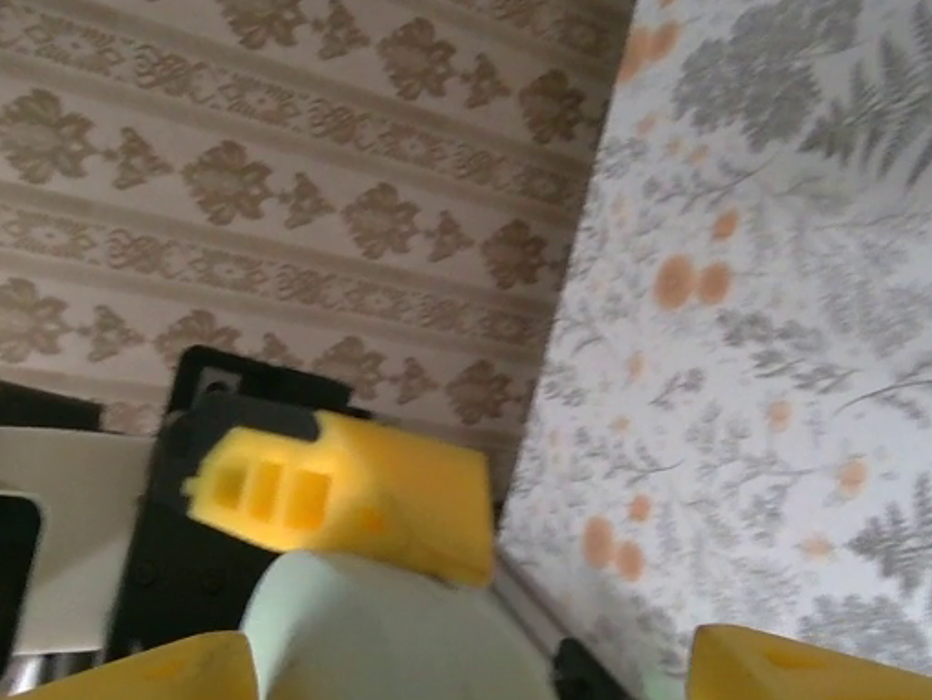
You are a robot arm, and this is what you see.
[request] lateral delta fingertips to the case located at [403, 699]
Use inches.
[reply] Left: 0.3 inches.
